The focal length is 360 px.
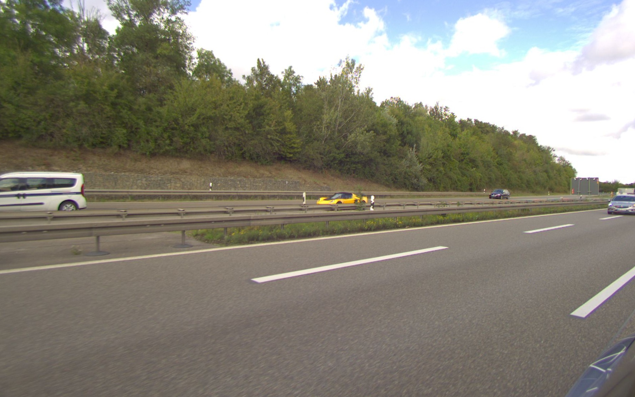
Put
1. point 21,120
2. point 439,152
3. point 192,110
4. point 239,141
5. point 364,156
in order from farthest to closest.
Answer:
point 439,152, point 364,156, point 239,141, point 192,110, point 21,120

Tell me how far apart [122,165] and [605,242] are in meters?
26.9

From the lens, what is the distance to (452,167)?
61510mm

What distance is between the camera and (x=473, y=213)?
64.2 ft

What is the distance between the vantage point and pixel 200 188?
27935 mm

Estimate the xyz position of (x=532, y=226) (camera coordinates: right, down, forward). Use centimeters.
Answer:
(918, 117, 1526)

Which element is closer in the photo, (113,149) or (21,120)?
(21,120)

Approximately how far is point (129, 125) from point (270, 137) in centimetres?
1275

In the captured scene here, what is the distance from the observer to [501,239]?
11030 millimetres

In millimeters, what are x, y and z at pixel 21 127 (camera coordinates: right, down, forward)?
(-18878, -4349, 22463)

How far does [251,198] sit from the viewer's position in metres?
30.2

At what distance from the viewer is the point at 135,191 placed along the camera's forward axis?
78.0 feet

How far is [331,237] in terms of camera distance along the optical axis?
1150 centimetres

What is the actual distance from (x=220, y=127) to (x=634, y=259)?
94.4 ft

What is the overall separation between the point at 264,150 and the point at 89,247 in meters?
25.4

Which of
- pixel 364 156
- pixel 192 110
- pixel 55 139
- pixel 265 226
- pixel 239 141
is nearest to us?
pixel 265 226

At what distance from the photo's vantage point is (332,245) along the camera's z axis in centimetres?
959

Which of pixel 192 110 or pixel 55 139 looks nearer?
pixel 55 139

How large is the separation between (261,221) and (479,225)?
1033 cm

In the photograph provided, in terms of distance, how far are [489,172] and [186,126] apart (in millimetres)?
62349

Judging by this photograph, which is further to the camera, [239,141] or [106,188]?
[239,141]

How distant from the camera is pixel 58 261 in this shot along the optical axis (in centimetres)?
736

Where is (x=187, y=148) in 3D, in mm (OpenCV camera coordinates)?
(-10857, -4029, 29619)
